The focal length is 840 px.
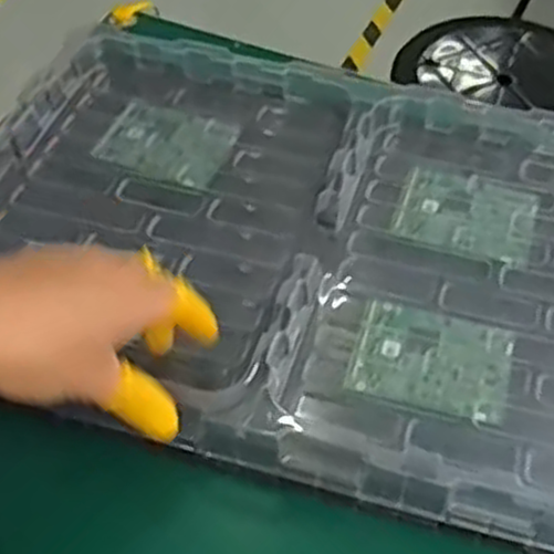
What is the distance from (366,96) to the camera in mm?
622

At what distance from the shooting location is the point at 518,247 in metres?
0.553

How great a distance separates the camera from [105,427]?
468mm

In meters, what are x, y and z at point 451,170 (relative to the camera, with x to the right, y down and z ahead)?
(0.126, -0.076, 0.606)

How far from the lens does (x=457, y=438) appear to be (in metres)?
0.458

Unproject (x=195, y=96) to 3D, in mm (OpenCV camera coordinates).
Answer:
(-62, -136, 645)

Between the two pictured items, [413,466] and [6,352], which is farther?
[413,466]

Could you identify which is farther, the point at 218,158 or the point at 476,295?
the point at 218,158

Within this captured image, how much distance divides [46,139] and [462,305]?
0.315 meters

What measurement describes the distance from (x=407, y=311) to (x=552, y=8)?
157.5 centimetres

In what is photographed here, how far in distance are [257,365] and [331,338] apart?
0.180ft

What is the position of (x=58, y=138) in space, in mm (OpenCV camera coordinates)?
(-157, -99, 614)

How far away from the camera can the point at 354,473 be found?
0.435 metres

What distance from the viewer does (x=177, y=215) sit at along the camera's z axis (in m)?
0.563

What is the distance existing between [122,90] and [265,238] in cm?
18.8

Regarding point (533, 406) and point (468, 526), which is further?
point (533, 406)

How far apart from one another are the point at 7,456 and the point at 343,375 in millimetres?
192

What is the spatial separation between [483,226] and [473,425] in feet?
0.524

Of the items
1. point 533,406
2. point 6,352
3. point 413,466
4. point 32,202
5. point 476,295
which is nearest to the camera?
point 6,352

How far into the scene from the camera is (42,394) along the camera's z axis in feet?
1.261

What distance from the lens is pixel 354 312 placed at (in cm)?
51.3

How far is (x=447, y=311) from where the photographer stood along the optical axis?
52.0 cm

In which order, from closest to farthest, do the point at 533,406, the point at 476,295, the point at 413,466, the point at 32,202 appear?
the point at 413,466 → the point at 533,406 → the point at 476,295 → the point at 32,202
